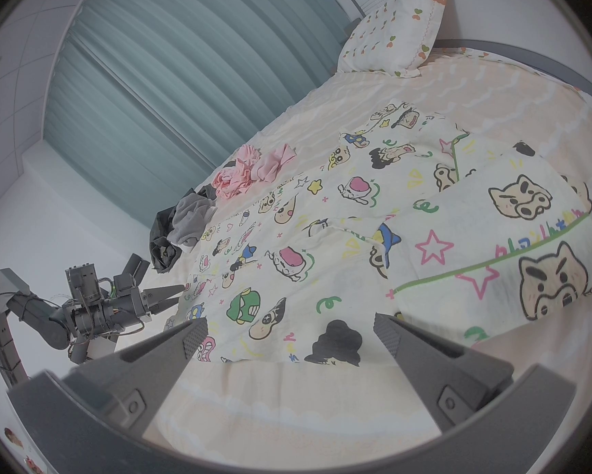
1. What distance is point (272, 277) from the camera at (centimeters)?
approx. 20.0 centimeters
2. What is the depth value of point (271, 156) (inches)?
approx. 16.4 inches
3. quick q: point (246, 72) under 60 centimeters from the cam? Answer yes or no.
no
